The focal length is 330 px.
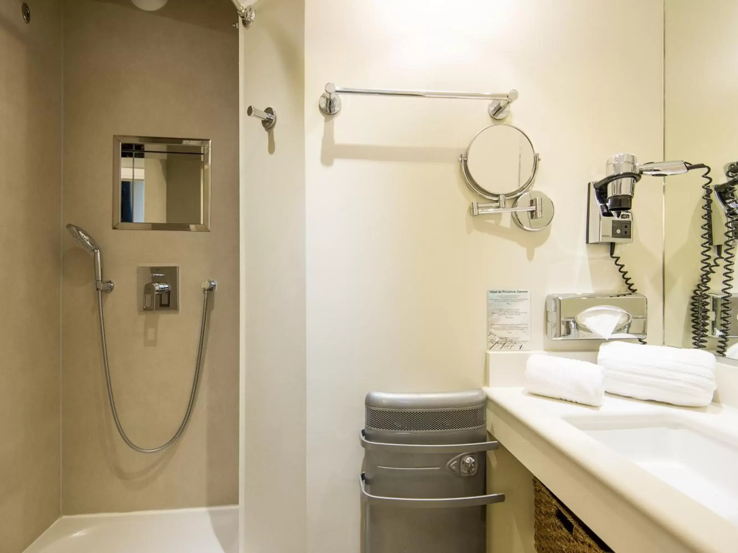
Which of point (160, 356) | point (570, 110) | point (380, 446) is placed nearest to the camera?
point (380, 446)

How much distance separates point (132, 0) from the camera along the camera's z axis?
54.3 inches

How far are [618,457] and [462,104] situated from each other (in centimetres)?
98

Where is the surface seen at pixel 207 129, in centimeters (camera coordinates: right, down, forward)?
(-75, -68, 151)

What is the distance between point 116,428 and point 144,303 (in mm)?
587

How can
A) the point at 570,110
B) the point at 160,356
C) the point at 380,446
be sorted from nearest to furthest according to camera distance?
the point at 380,446 < the point at 570,110 < the point at 160,356

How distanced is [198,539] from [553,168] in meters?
1.96

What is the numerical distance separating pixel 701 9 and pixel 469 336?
121 centimetres

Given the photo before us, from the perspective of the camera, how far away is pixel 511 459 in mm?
1042

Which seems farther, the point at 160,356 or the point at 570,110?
the point at 160,356

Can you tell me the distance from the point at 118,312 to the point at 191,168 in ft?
2.41

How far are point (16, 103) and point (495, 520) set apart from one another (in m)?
2.20

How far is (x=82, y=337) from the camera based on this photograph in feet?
4.72

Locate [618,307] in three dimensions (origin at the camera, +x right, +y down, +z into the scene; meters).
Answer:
(0.78, 0.10, 1.08)

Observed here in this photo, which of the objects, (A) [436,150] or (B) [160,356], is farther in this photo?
(B) [160,356]

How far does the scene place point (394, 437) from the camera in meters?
0.94

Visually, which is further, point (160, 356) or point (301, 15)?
point (160, 356)

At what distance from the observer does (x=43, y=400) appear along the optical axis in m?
1.32

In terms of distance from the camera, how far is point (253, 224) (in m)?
1.13

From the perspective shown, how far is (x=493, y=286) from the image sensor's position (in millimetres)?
1074

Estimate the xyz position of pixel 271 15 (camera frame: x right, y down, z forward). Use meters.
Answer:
(-0.32, -0.84, 1.06)

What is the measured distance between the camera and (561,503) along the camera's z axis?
2.82ft

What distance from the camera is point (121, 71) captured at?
144cm
